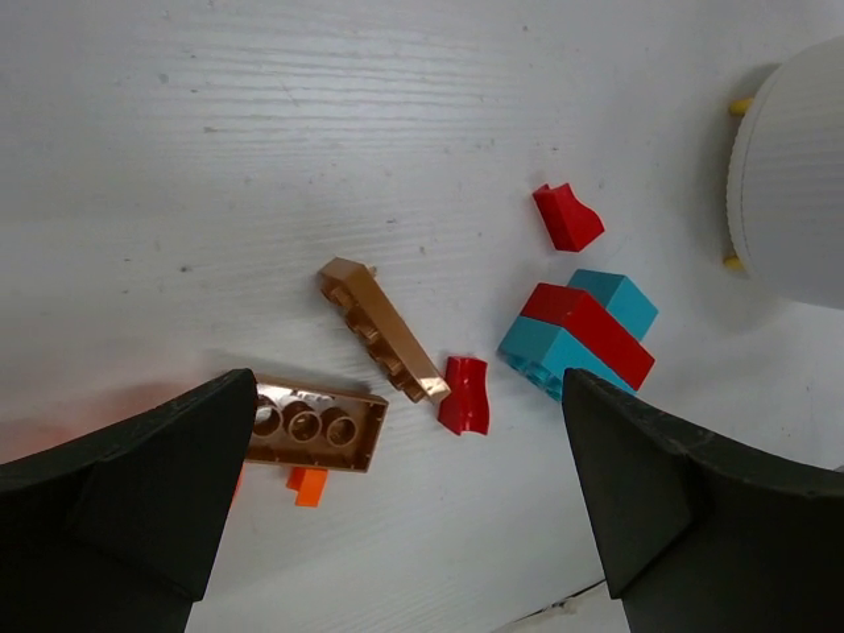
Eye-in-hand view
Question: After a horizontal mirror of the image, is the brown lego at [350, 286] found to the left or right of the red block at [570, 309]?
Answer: right

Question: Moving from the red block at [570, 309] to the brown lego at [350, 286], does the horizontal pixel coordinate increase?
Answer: no

